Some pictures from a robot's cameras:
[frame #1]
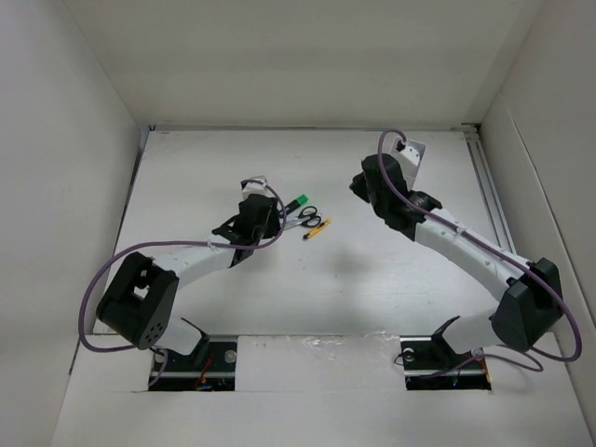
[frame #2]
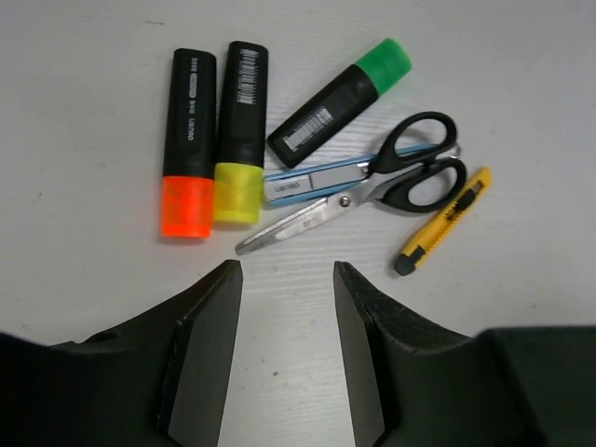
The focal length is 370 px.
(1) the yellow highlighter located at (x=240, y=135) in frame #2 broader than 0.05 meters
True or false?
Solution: false
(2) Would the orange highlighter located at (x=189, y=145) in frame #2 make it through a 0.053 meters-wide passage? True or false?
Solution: true
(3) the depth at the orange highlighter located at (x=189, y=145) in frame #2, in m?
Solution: The camera is 0.195 meters from the orange highlighter located at (x=189, y=145) in frame #2.
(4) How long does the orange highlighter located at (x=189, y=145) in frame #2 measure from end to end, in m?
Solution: Looks like 0.104 meters.
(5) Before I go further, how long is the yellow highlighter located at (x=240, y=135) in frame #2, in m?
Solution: Looks like 0.106 meters.
